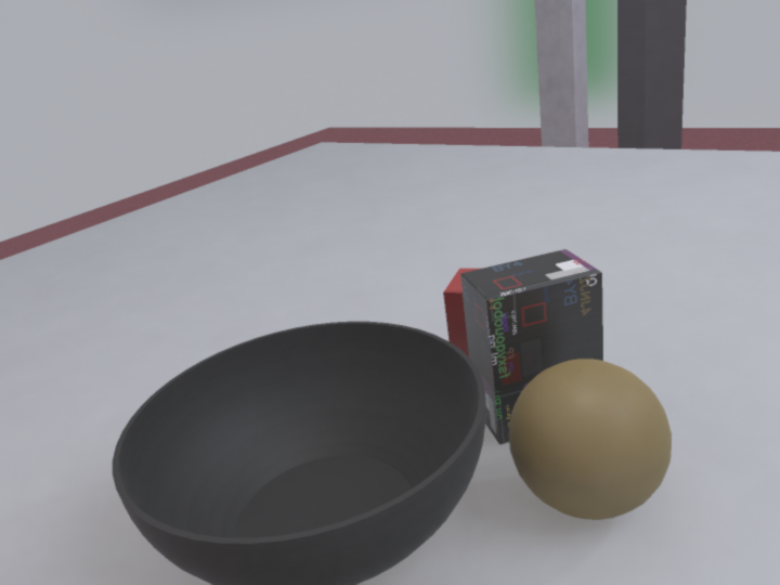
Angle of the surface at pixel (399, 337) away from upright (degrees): 3
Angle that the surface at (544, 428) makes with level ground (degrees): 52
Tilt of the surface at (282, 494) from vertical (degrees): 90
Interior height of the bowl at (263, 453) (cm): 6.0
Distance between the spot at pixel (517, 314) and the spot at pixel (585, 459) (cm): 8.3
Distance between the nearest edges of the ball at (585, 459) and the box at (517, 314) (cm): 1.8
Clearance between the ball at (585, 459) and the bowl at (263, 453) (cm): 1.2
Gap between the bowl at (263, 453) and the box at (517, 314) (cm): 1.5
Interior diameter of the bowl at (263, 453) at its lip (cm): 15.3
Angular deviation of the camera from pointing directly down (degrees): 66
